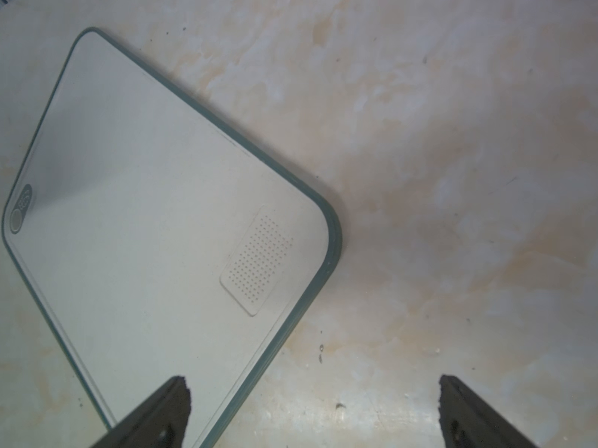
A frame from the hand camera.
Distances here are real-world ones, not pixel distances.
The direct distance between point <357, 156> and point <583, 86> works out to 12.4 cm.
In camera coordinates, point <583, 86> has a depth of 12.4 cm.
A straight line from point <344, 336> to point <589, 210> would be 14.9 cm long.
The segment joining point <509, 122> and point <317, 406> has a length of 20.4 cm.
